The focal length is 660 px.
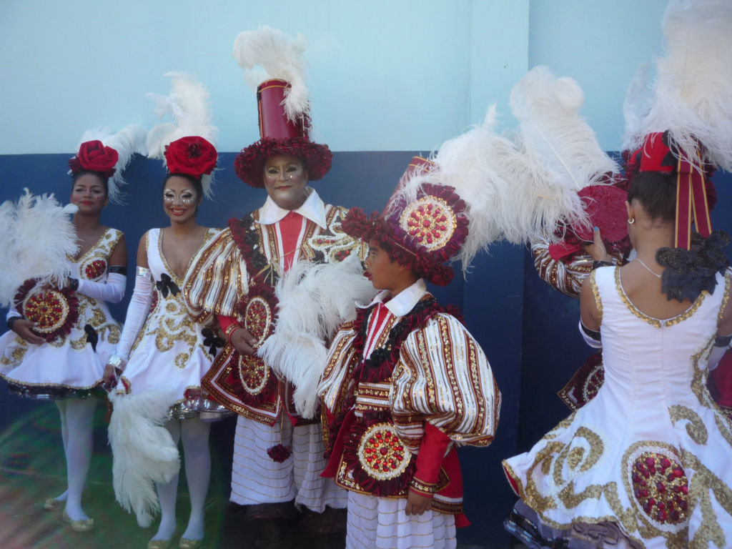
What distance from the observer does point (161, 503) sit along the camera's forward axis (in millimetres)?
3693

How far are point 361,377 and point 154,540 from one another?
181cm

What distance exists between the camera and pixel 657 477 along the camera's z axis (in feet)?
7.45

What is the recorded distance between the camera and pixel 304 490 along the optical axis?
334 centimetres

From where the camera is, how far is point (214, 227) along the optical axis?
4312 mm

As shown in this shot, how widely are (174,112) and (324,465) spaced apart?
2.28 metres

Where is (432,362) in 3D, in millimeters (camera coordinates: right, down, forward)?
(251, 331, 2494)

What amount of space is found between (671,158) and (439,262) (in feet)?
3.03

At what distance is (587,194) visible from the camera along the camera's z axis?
2.79 metres

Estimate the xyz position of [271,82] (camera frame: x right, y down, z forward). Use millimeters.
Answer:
(-490, -1001, 3467)

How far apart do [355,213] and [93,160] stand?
2245mm

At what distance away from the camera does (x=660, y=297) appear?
233cm

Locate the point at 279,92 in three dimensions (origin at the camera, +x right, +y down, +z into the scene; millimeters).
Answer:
(-452, -947, 3463)

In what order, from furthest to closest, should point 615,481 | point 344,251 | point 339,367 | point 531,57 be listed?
point 531,57, point 344,251, point 339,367, point 615,481

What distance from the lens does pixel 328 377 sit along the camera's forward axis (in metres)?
2.88

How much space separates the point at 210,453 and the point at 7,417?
1637mm

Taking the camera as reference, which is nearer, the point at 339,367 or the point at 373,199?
the point at 339,367

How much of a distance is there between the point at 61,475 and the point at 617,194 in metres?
4.18

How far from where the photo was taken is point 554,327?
13.0ft

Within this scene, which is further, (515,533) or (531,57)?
(531,57)

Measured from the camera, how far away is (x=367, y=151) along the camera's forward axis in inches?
165

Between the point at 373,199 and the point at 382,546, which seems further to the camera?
the point at 373,199

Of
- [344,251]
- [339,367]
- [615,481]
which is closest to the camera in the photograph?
[615,481]
